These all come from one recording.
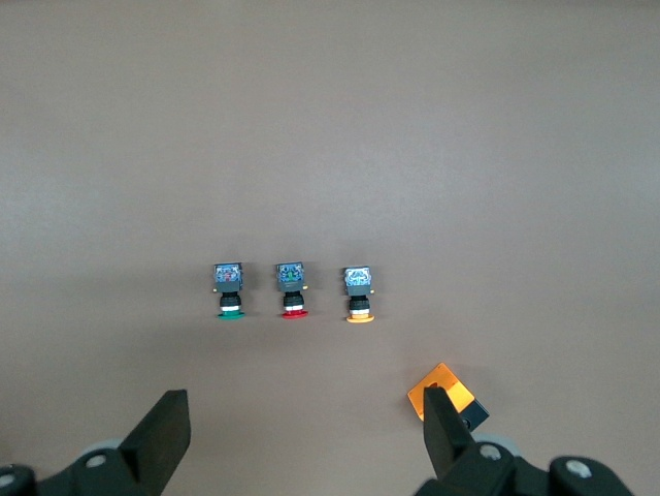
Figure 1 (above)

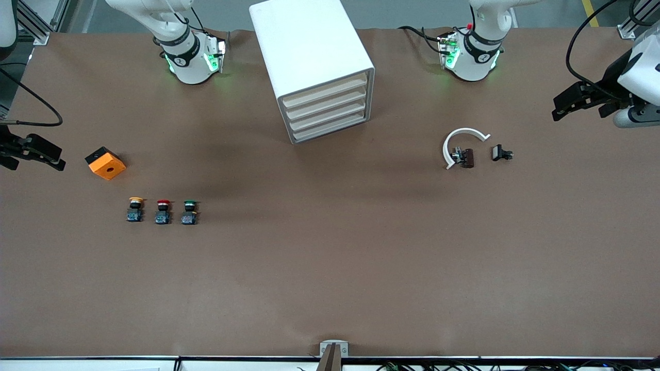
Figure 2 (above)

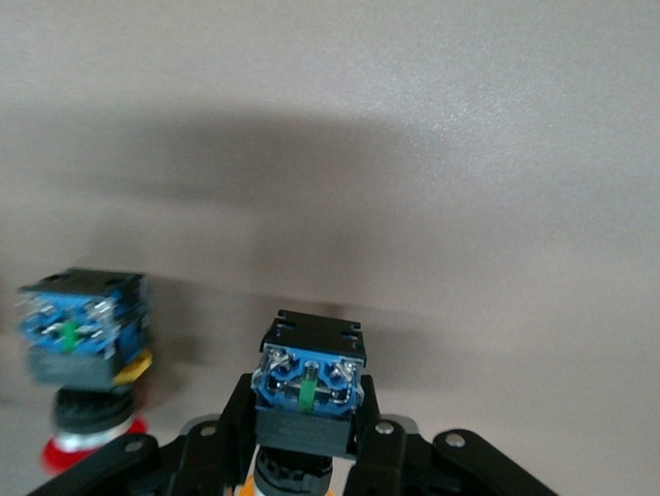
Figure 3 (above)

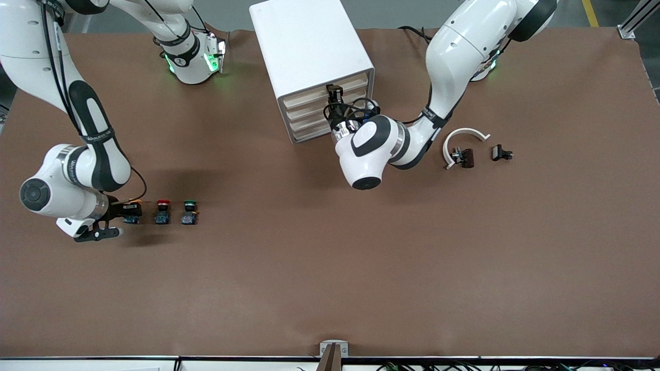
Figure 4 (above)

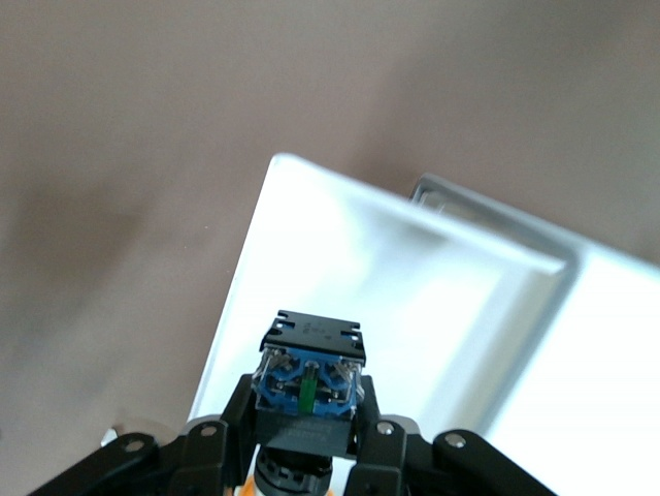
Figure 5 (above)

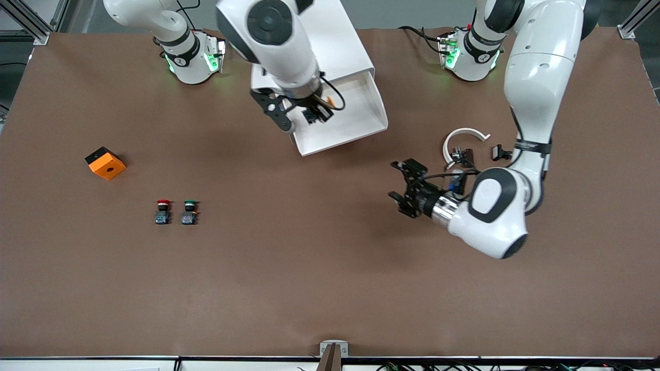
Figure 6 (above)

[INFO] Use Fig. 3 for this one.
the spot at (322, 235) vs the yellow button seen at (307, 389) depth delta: 3 cm
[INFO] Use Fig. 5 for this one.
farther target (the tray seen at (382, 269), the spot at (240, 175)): The spot at (240, 175)
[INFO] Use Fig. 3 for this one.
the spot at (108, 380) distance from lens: 15 cm
